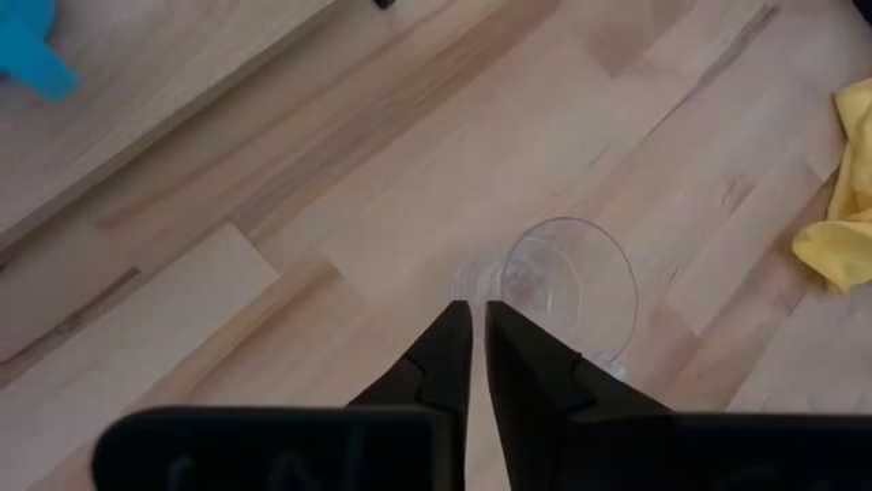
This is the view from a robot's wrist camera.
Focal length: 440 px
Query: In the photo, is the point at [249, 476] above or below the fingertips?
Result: The point at [249, 476] appears below the fingertips in the photo.
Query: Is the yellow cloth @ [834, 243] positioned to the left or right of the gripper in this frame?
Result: The yellow cloth @ [834, 243]? right.
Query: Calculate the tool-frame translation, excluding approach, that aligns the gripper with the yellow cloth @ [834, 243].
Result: It's 29.4 cm to the right and 5.4 cm down.
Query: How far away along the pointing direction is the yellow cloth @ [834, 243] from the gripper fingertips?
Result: 22.3 cm more.
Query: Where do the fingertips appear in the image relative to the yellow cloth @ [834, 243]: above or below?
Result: The fingertips appear below the yellow cloth @ [834, 243] in the image.
